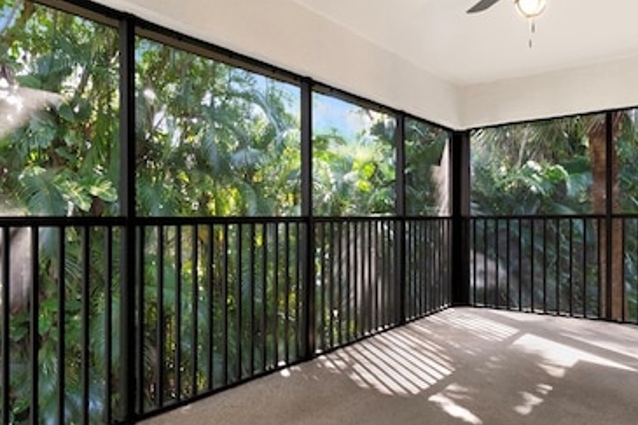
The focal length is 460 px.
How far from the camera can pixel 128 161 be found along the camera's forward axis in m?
2.10

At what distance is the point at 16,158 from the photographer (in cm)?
269

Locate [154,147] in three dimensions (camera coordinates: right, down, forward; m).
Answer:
(-1.30, -0.50, 3.49)

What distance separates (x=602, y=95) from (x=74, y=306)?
15.7 feet

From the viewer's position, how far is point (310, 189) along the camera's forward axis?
125 inches

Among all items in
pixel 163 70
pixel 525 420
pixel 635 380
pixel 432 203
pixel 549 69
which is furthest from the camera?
pixel 432 203

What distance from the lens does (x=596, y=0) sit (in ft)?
10.6

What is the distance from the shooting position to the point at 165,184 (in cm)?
350

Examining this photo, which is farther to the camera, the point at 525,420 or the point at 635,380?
the point at 635,380

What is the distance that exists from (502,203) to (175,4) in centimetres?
604

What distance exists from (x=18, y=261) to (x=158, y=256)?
3.76 feet

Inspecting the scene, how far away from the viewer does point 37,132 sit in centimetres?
276

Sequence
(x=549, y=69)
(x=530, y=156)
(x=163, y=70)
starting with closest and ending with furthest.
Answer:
(x=163, y=70) → (x=549, y=69) → (x=530, y=156)

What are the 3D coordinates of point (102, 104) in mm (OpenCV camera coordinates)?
(-1503, -744, 3047)

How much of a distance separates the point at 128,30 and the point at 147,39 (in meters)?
0.17

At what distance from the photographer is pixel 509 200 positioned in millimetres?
7125

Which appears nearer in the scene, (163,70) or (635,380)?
(635,380)

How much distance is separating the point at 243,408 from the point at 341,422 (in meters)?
0.50

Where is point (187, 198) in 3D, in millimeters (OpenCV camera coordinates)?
(-1090, -112, 3680)

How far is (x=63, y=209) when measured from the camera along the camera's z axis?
109 inches

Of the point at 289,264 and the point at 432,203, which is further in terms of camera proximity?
the point at 432,203

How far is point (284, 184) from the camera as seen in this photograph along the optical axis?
173 inches

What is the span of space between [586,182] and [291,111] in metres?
4.84
